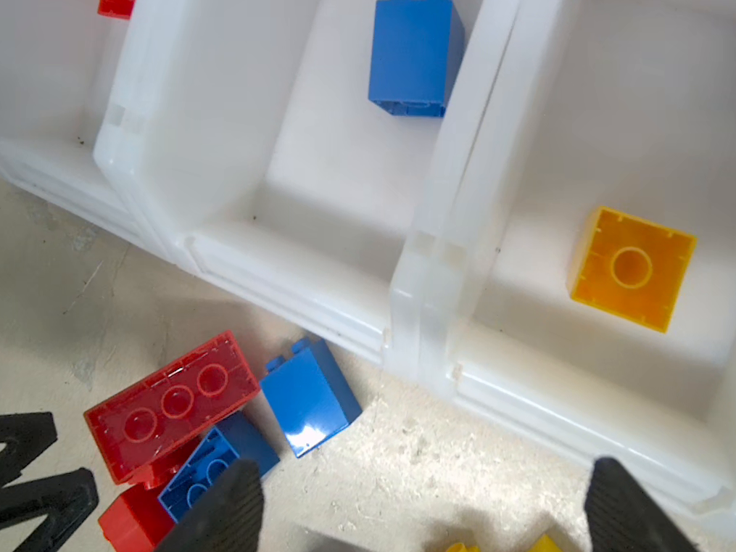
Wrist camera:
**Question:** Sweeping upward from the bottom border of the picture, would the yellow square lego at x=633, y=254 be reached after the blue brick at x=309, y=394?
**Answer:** yes

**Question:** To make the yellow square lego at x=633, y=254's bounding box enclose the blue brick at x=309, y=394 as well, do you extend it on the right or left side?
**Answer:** left

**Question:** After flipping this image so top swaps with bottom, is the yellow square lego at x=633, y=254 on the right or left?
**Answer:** right

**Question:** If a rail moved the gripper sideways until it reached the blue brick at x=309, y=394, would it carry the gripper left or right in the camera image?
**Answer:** left

